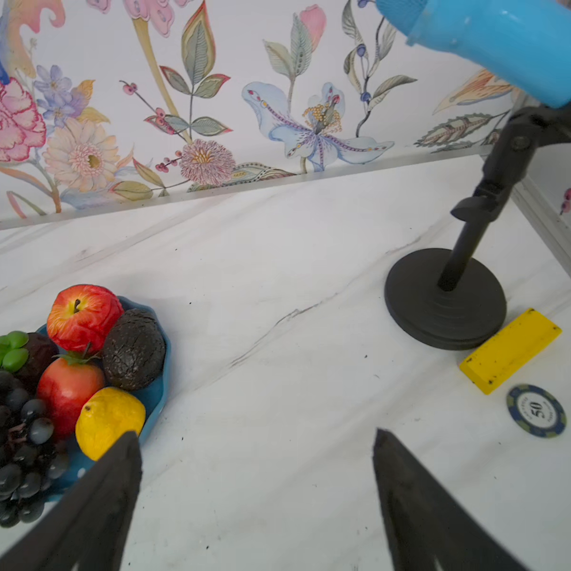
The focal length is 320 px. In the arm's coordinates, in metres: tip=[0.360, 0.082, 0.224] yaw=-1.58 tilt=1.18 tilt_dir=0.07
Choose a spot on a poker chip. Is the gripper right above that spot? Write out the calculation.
Poker chip: at (537, 413)
Where the gripper would land: (304, 527)
Error right in the picture ≈ 0.202 m
Error up in the picture ≈ 0.072 m
Picture right, in the arm's axes = (cos(yaw), sin(yaw)) = (cos(-1.58), sin(-1.58)) = (-0.009, -1.000)
Picture up, in the arm's axes = (-sin(yaw), cos(yaw)) = (1.000, -0.009)
Move = error right * picture right + error up * picture up = 0.202 * (-0.009, -1.000) + 0.072 * (1.000, -0.009) = (0.070, -0.203) m
Goal = tip + move = (0.360, 0.082) + (0.070, -0.203) = (0.430, -0.121) m
Length of the move = sqrt(0.070^2 + (-0.203)^2) = 0.215 m
Lined up (within 0.02 m)? 0.215 >= 0.02, so no
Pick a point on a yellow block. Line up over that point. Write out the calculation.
Yellow block: at (531, 331)
Where the gripper would land: (304, 527)
Error right in the picture ≈ 0.221 m
Error up in the picture ≈ 0.134 m
Picture right, in the arm's axes = (cos(yaw), sin(yaw)) = (cos(-1.58), sin(-1.58)) = (-0.009, -1.000)
Picture up, in the arm's axes = (-sin(yaw), cos(yaw)) = (1.000, -0.009)
Move = error right * picture right + error up * picture up = 0.221 * (-0.009, -1.000) + 0.134 * (1.000, -0.009) = (0.132, -0.222) m
Goal = tip + move = (0.360, 0.082) + (0.132, -0.222) = (0.492, -0.140) m
Length of the move = sqrt(0.132^2 + (-0.222)^2) = 0.258 m
Already lined up (within 0.02 m)? 0.258 >= 0.02, so no
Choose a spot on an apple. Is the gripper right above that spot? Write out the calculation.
Apple: at (87, 310)
Where the gripper would land: (304, 527)
Error right in the picture ≈ -0.199 m
Error up in the picture ≈ 0.160 m
Picture right, in the arm's axes = (cos(yaw), sin(yaw)) = (cos(-1.58), sin(-1.58)) = (-0.009, -1.000)
Picture up, in the arm's axes = (-sin(yaw), cos(yaw)) = (1.000, -0.009)
Move = error right * picture right + error up * picture up = -0.199 * (-0.009, -1.000) + 0.160 * (1.000, -0.009) = (0.162, 0.198) m
Goal = tip + move = (0.360, 0.082) + (0.162, 0.198) = (0.522, 0.280) m
Length of the move = sqrt(0.162^2 + 0.198^2) = 0.256 m
Lined up (within 0.02 m)? 0.256 >= 0.02, so no
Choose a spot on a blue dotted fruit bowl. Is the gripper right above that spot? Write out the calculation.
Blue dotted fruit bowl: at (150, 395)
Where the gripper would land: (304, 527)
Error right in the picture ≈ -0.146 m
Error up in the picture ≈ 0.100 m
Picture right, in the arm's axes = (cos(yaw), sin(yaw)) = (cos(-1.58), sin(-1.58)) = (-0.009, -1.000)
Picture up, in the arm's axes = (-sin(yaw), cos(yaw)) = (1.000, -0.009)
Move = error right * picture right + error up * picture up = -0.146 * (-0.009, -1.000) + 0.100 * (1.000, -0.009) = (0.101, 0.145) m
Goal = tip + move = (0.360, 0.082) + (0.101, 0.145) = (0.461, 0.227) m
Length of the move = sqrt(0.101^2 + 0.145^2) = 0.177 m
Lined up (within 0.02 m)? 0.177 >= 0.02, so no
